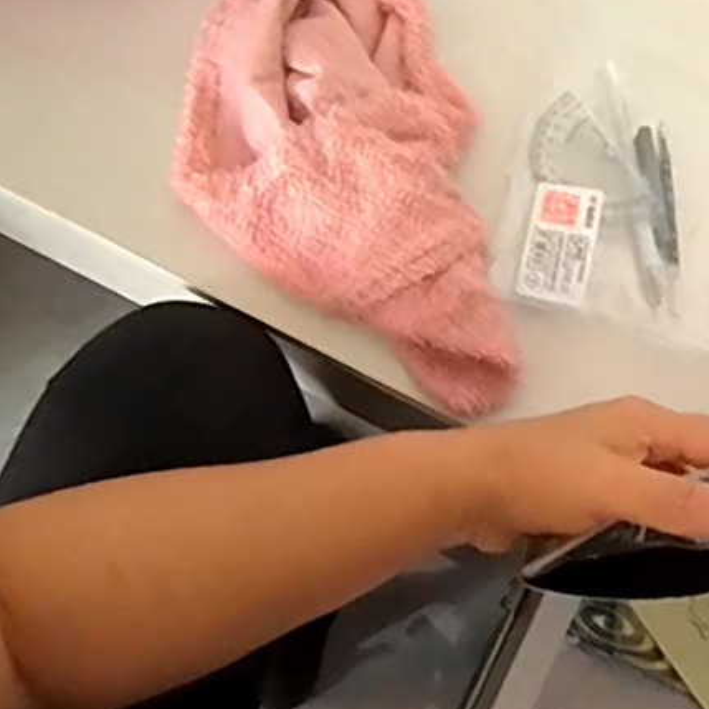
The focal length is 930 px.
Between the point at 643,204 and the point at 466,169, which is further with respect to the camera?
the point at 466,169

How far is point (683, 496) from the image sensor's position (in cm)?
33.2

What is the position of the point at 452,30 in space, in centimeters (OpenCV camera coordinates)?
(6.2, -20.4, 57.9)

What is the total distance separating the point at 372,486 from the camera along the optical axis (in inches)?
14.54

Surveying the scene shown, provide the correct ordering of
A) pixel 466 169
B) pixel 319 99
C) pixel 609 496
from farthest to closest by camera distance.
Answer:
1. pixel 466 169
2. pixel 319 99
3. pixel 609 496

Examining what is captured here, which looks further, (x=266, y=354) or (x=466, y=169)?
(x=466, y=169)

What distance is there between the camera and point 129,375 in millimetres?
488

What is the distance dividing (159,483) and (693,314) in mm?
282

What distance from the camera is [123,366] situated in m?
0.48

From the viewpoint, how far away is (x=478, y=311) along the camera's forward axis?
449mm

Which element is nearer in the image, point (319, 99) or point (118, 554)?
point (118, 554)

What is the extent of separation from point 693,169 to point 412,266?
0.589 ft

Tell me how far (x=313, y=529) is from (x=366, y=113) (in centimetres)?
21.8

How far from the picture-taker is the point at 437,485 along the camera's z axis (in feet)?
1.20

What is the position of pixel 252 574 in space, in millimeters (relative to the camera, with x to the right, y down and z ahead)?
(-40, 87, 373)

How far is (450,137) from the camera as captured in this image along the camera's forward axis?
48.7 cm

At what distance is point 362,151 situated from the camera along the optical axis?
46.5 cm

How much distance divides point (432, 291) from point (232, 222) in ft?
0.38

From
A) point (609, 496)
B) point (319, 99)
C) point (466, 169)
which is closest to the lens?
point (609, 496)

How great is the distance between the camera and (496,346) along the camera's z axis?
1.460ft

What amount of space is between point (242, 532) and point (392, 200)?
0.603ft

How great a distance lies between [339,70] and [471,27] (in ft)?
0.48

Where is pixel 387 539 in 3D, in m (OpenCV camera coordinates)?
(0.014, 0.075, 0.375)
